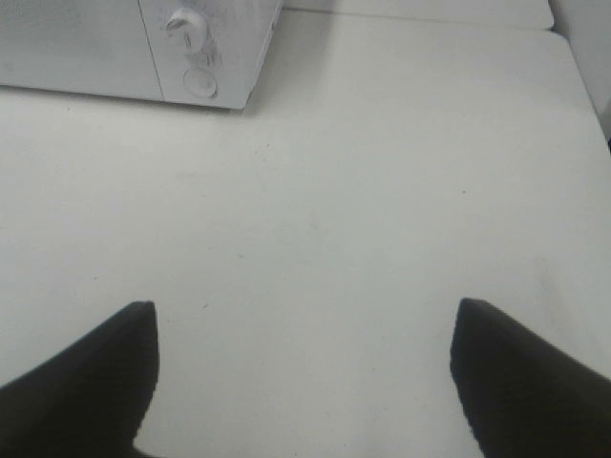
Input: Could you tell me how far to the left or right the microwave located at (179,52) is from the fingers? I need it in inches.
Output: left 4.7 inches
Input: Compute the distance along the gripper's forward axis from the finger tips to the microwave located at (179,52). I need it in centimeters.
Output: roughly 40.7 centimeters
